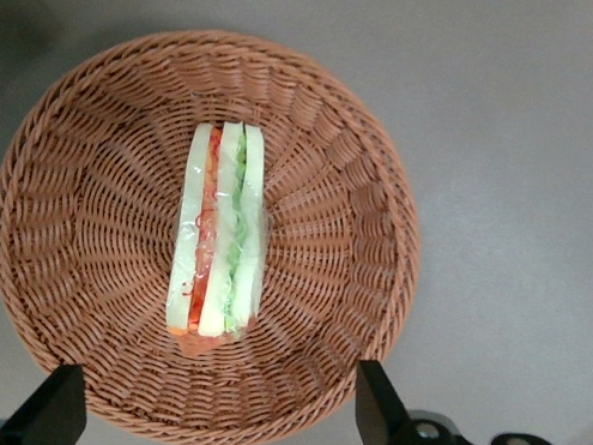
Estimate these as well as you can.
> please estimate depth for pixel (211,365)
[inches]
14.8
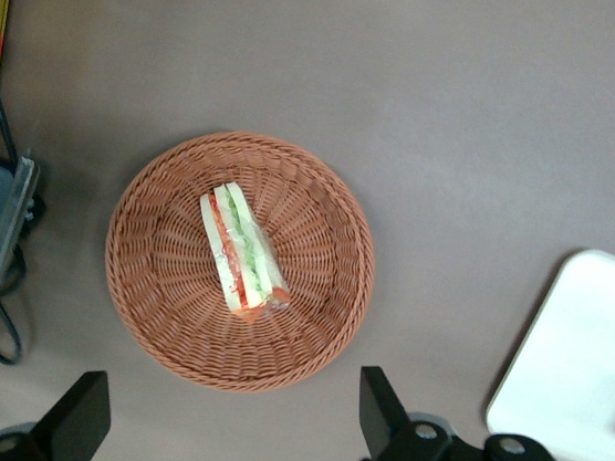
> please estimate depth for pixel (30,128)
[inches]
19.2
